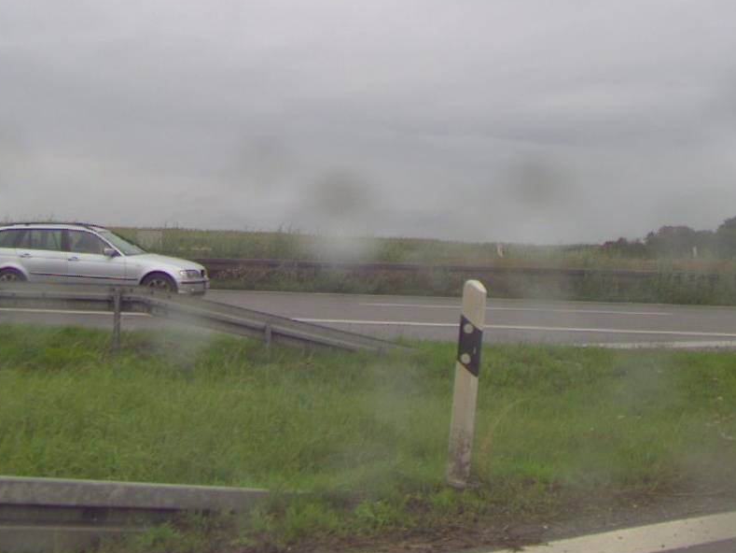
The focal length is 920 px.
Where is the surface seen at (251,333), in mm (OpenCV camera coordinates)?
(-1406, 652, 10939)

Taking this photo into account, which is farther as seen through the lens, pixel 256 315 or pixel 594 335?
pixel 594 335

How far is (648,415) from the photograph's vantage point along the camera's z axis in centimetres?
844

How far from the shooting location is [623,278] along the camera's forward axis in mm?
23503

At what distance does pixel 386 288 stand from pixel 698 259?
25.6 feet

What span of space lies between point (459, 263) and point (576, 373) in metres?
13.3

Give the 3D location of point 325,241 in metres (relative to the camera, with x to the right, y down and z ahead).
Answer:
(-1.19, -0.90, 24.43)

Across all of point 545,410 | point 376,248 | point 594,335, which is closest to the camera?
point 545,410

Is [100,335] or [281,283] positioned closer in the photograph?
[100,335]

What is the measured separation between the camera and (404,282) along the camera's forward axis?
75.6 ft

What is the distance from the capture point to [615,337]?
503 inches

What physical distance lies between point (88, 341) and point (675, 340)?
6944 mm

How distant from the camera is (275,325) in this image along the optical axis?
35.0 ft

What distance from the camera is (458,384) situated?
955 centimetres

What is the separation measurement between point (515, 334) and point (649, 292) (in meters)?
12.8

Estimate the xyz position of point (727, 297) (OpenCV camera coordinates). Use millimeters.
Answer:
(8483, 441, 22958)

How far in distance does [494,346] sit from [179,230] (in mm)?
15485

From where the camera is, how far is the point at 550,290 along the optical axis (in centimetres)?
2305

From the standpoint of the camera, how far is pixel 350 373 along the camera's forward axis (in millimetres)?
9974

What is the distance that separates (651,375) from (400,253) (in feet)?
47.9

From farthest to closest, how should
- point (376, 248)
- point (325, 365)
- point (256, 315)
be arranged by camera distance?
point (376, 248)
point (256, 315)
point (325, 365)

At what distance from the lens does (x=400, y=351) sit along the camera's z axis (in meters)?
10.6

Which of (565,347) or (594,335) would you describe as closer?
(565,347)
